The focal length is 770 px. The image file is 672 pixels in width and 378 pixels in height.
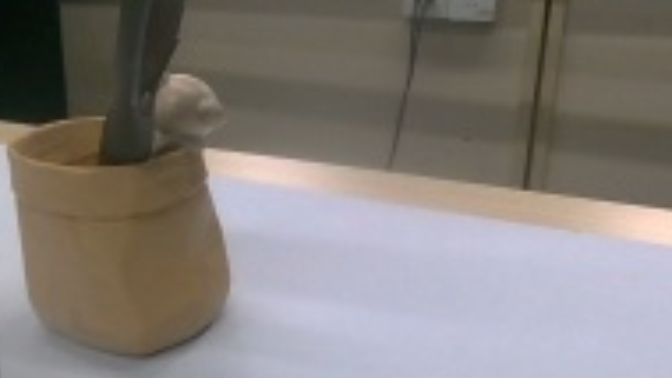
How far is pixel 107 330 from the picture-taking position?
287mm

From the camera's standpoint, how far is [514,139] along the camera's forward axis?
153.2cm

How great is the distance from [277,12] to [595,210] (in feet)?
3.899

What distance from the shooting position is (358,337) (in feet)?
1.016

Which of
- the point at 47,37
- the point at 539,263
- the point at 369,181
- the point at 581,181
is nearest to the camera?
the point at 539,263

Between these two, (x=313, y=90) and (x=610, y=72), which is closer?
(x=610, y=72)

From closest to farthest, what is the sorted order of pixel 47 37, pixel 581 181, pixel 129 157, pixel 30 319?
pixel 129 157 → pixel 30 319 → pixel 47 37 → pixel 581 181

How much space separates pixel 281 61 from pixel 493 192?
1.160 m

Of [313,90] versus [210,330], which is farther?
[313,90]

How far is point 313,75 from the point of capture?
5.276ft

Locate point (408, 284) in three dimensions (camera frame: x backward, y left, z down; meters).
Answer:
(-0.351, -0.033, 0.044)

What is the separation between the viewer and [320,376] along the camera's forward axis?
0.283 m

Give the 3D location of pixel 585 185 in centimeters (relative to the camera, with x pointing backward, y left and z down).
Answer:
(-152.0, -48.1, -0.3)

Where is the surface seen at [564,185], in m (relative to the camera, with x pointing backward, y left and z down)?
(-1.536, -0.445, -0.003)

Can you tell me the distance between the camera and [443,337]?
1.015 ft

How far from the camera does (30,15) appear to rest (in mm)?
1374

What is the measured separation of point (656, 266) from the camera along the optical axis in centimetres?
36.6

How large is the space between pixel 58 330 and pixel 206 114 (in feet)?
0.354

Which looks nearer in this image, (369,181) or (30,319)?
(30,319)

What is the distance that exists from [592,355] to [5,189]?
34.8 centimetres

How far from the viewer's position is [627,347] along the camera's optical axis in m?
0.300

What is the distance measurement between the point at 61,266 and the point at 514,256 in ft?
0.696

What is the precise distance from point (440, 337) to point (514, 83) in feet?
4.085
